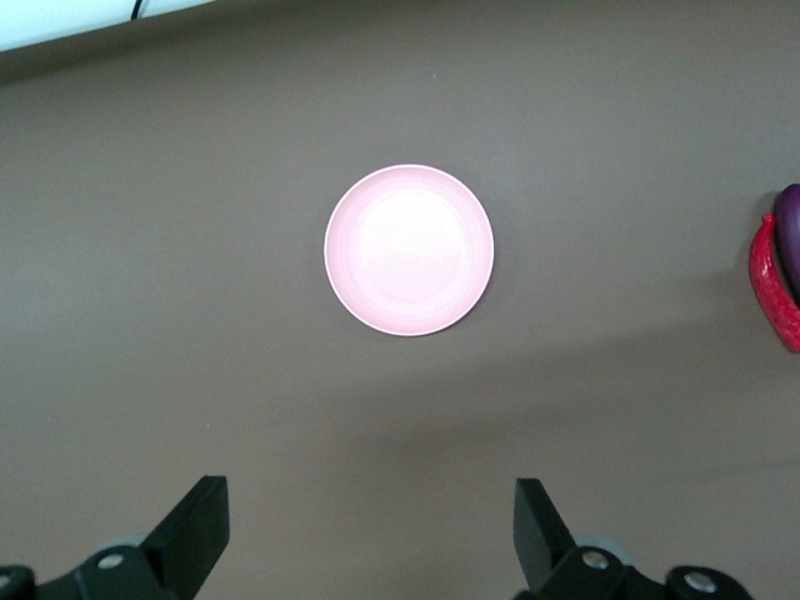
[INFO] planar fingertip move to the pink plate @ <409, 243>: 16 millimetres right, 100 millimetres up
[INFO] the pink plate @ <409, 243> forward separation from the fingertips along the gripper's pointing direction: 422 millimetres
